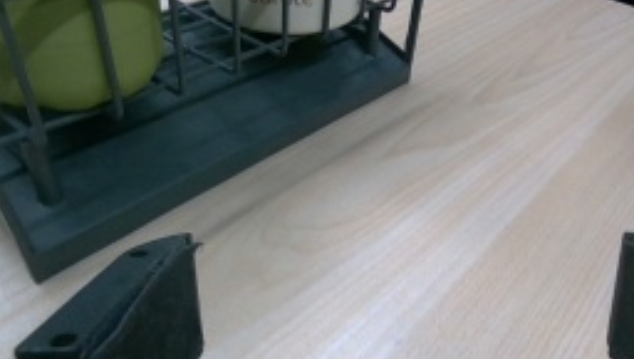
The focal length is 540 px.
[INFO] the point at (139, 23) depth (metres): 0.192
[INFO] larger camera distance the point at (513, 196) or the point at (479, 325): point at (513, 196)
[INFO] line length the point at (513, 196) to the point at (479, 325) (metres): 0.083
[INFO] depth of the point at (474, 355) (metres): 0.178
[INFO] the point at (603, 43) observed depth (metres): 0.407
[INFO] d(the point at (147, 204), the point at (11, 251)) (metres): 0.051
[INFO] the point at (11, 251) depth (metres): 0.208
